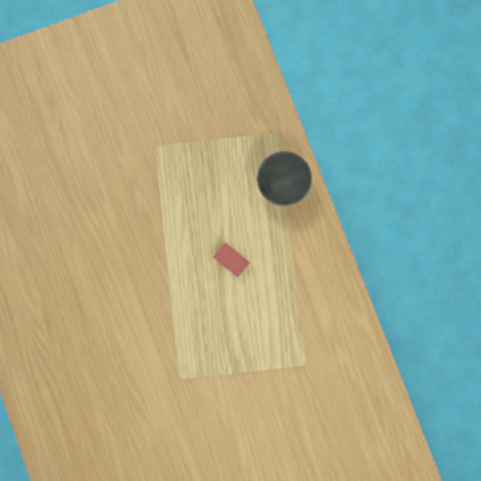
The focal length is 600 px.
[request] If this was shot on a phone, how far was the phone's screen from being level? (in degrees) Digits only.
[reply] 5
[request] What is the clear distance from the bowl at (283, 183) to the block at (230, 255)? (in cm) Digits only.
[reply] 10.2
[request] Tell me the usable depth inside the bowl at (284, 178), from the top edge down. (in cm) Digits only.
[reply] 4.9
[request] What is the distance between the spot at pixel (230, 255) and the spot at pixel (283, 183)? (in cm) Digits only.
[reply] 16.2
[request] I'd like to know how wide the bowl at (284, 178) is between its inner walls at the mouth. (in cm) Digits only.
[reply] 9.1
